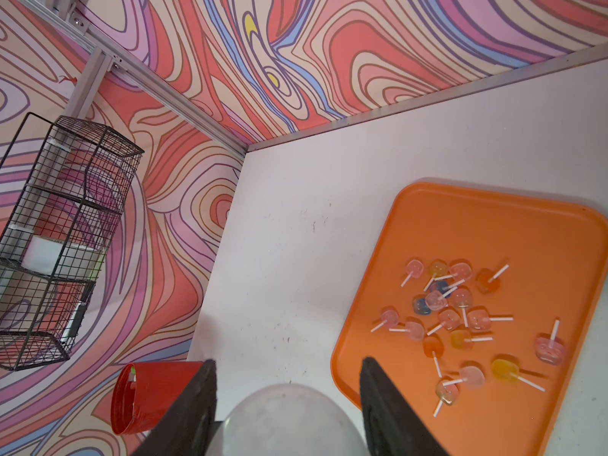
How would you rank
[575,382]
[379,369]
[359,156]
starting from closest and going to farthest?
[379,369]
[575,382]
[359,156]

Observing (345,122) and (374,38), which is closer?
(374,38)

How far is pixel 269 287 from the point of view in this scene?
0.539 meters

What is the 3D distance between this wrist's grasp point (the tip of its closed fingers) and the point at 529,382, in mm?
304

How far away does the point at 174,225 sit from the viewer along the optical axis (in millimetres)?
672

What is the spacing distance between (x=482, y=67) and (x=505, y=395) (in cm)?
42.3

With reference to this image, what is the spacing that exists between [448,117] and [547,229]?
207 mm

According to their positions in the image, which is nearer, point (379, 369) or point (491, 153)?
point (379, 369)

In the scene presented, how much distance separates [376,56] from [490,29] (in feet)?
0.506

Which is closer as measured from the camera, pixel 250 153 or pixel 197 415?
pixel 197 415

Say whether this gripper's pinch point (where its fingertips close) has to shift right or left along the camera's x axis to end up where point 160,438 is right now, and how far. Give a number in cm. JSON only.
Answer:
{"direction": "left", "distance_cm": 3.1}

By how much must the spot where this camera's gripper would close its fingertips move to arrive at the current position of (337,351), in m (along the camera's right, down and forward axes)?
(0.054, 0.128, 0.303)

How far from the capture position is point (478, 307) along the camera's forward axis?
1.037 feet

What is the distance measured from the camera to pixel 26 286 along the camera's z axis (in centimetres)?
44.6

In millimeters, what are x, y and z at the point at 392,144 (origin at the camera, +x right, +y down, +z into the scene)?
(156, -139, 465)

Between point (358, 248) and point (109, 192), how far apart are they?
1.718ft

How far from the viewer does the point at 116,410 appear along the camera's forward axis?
48.5cm

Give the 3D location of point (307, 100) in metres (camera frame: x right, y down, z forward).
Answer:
(0.007, -0.261, 0.562)

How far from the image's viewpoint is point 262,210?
636mm

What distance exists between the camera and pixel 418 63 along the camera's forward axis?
1.411 feet

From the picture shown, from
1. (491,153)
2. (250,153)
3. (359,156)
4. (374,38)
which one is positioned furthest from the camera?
(250,153)

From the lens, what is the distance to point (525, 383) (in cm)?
27.4

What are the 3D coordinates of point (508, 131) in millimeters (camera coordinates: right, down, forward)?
(277, -123, 361)

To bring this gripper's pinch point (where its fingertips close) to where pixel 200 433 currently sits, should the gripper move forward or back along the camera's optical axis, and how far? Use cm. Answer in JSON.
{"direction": "back", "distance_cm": 2.0}

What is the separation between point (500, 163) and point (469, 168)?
0.115 ft

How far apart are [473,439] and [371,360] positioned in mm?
298

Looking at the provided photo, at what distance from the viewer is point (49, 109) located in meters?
0.477
